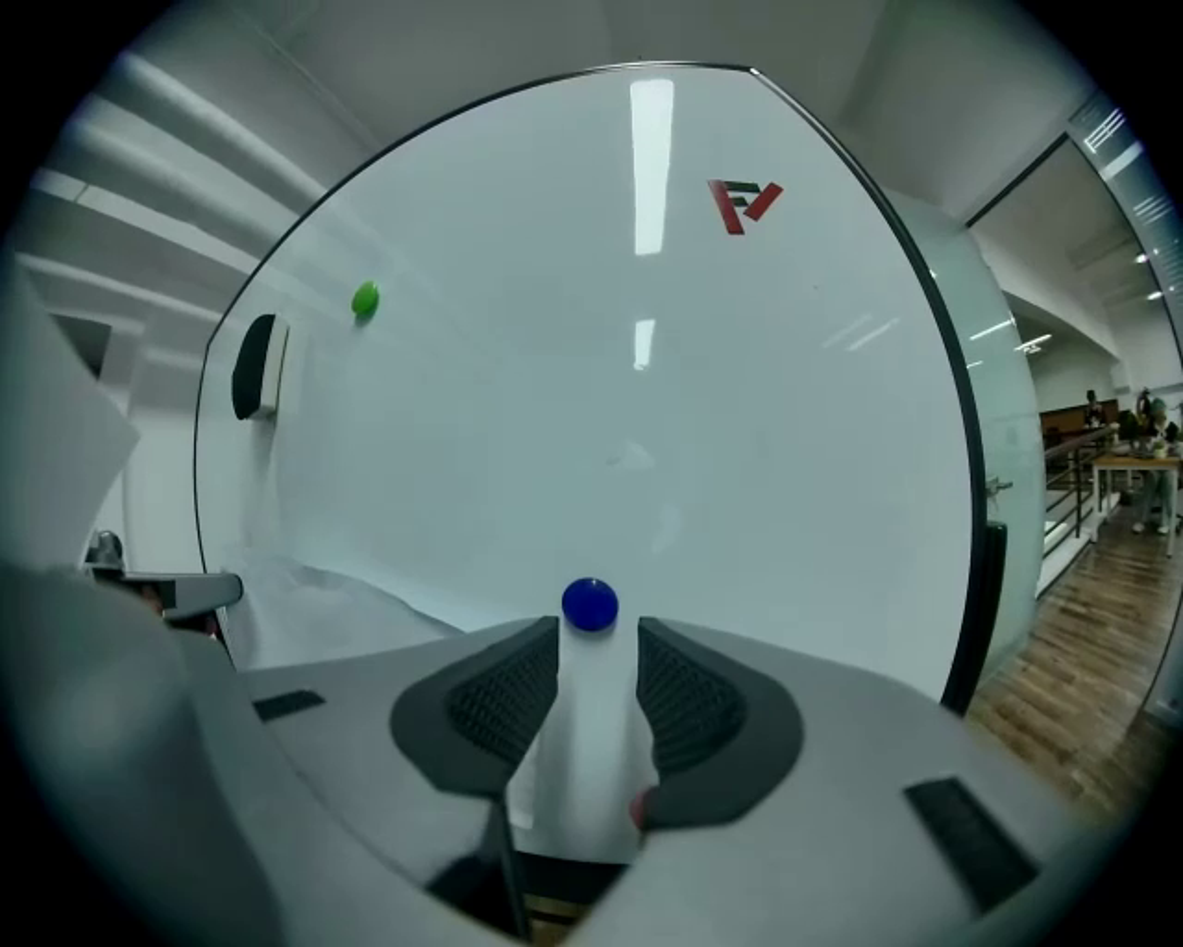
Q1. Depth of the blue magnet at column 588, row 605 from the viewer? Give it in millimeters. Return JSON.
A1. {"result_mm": 136}

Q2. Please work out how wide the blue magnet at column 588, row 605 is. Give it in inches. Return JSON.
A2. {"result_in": 1.1}

